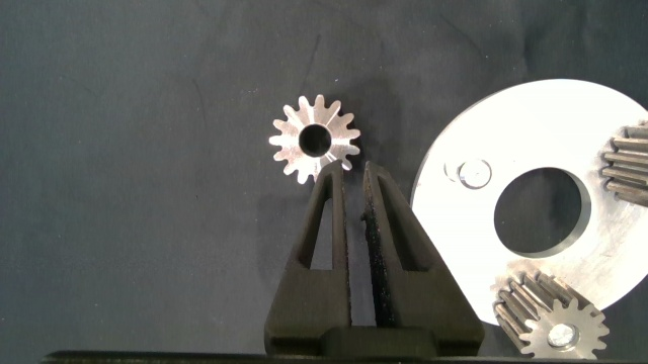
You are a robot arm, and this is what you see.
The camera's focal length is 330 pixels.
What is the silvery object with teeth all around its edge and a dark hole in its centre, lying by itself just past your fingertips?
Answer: It is a gear.
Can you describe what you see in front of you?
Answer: My two dark gripper fingers point into the scene over a dark, flat surface. A loose toothed part with a central hole lies just beyond their tips, and to the right is a big round plate with a large hole, a peg and more toothed parts mounted on it.
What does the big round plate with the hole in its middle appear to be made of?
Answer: It appears to be made of smooth, silvery metal.
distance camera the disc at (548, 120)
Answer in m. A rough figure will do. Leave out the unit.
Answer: 0.16
